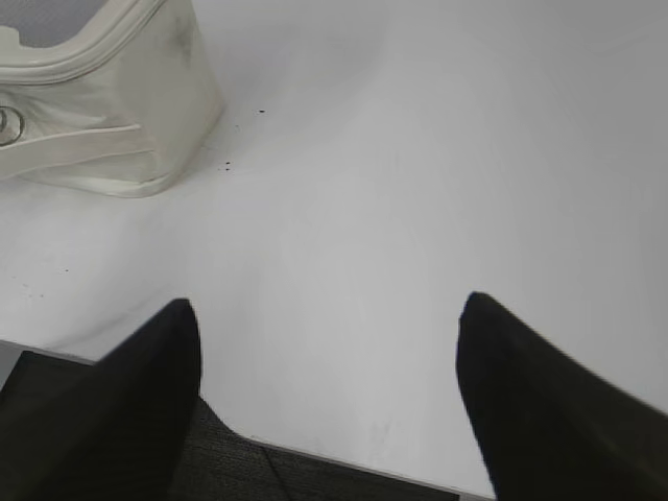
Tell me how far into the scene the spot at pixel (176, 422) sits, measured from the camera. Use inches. Looking through the camera, the spot at pixel (176, 422) is about 4.1in away.
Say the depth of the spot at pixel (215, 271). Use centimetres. From the viewpoint of this photo, the spot at pixel (215, 271) is 37.6cm away.
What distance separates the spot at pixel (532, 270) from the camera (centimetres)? The range from the camera to the spot at pixel (532, 270) is 36.4cm.
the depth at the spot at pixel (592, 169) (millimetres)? The camera sees the spot at pixel (592, 169) at a depth of 406mm.
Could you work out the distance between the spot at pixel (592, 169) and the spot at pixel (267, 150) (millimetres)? The direct distance between the spot at pixel (592, 169) and the spot at pixel (267, 150) works out to 261mm.
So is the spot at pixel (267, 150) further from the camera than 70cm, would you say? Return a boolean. False
